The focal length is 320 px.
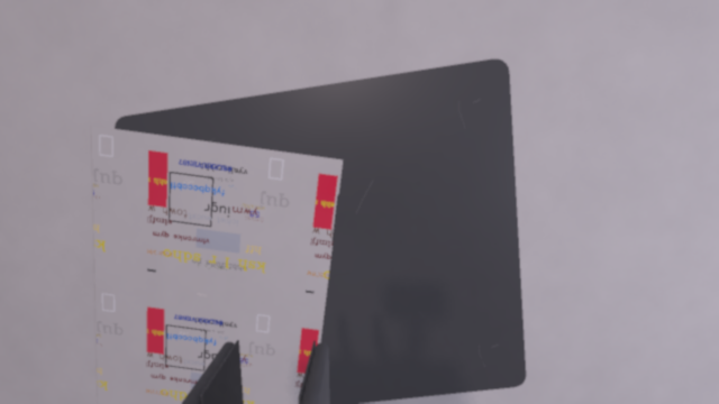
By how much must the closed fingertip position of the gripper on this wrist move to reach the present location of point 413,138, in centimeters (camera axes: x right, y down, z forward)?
(7.0, -10.6, 16.0)

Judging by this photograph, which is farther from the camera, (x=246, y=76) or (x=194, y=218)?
(x=194, y=218)

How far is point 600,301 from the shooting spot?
28.4 cm

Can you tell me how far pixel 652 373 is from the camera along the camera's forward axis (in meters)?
0.296

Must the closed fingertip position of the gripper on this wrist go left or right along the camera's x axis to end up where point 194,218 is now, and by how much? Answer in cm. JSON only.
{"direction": "left", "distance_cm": 11.7}

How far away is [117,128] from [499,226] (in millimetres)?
330

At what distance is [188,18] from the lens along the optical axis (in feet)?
0.819

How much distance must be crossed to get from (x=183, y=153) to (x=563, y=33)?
1.036 ft

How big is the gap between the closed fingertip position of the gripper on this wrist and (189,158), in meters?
0.223

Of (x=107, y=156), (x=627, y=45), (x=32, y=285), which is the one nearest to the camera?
(x=627, y=45)

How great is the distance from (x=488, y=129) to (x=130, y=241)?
0.321 metres

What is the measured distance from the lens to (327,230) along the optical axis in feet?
0.911

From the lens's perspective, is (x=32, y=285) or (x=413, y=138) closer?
(x=413, y=138)

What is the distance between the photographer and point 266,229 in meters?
0.279

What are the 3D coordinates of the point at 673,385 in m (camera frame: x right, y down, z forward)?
(0.291, 0.170, 0.298)

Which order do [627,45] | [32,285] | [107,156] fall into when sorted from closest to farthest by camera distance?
[627,45] < [107,156] < [32,285]

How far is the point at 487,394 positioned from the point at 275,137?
1.002ft

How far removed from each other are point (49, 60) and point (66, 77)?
0.018 meters

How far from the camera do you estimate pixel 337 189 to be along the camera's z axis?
271mm

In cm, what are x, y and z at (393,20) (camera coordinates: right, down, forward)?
(2.6, -13.9, 24.6)

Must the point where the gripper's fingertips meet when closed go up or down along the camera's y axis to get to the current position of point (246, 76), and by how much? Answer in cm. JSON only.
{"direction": "up", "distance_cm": 15.5}

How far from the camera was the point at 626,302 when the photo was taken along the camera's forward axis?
284 mm

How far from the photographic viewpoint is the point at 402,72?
0.830 ft

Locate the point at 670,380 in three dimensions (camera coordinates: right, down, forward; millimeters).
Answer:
(287, 166, 297)

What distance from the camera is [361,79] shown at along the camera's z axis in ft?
0.836

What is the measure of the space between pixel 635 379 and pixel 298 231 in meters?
0.339
